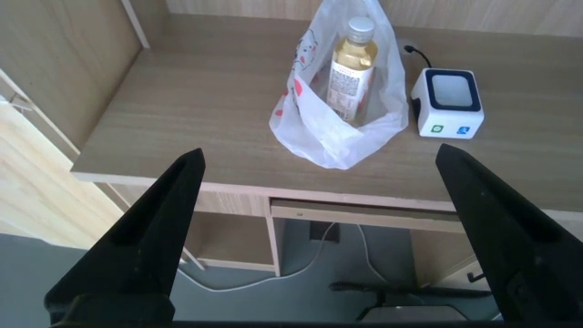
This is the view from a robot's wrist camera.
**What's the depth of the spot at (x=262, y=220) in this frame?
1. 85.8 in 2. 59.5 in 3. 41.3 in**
3

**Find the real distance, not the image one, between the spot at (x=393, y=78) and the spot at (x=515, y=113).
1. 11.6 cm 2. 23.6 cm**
2

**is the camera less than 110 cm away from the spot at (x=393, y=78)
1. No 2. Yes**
2

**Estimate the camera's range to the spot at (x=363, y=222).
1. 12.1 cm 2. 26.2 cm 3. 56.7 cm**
3

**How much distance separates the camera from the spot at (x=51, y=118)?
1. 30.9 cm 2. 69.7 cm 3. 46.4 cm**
3

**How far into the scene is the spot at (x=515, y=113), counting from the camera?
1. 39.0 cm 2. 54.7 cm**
2

